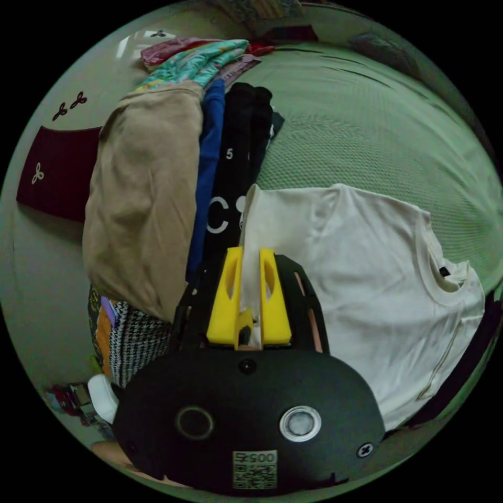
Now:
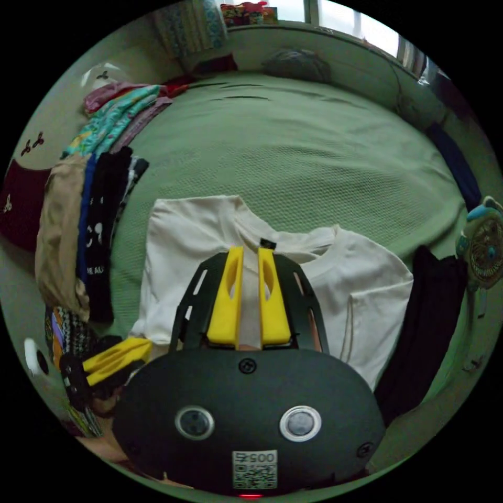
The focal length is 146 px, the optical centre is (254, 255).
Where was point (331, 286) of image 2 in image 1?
[458, 313]
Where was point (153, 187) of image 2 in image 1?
[312, 158]
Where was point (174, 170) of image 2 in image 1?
[338, 142]
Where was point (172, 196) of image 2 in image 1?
[352, 181]
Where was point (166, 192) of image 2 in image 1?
[340, 172]
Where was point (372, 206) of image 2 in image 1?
out of view
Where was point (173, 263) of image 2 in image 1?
[364, 275]
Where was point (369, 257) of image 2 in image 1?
out of view
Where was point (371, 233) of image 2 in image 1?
out of view
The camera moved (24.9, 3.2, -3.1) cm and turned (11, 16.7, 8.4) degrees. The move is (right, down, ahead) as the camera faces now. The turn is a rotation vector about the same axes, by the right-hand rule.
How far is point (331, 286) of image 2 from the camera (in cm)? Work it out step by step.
Same point in image 1: (458, 313)
Lens distortion: too large to triangulate
Estimated depth ≈ 19.7 cm
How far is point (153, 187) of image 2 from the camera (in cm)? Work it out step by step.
Same point in image 1: (312, 158)
Lens distortion: too large to triangulate
Estimated depth ≈ 28.0 cm
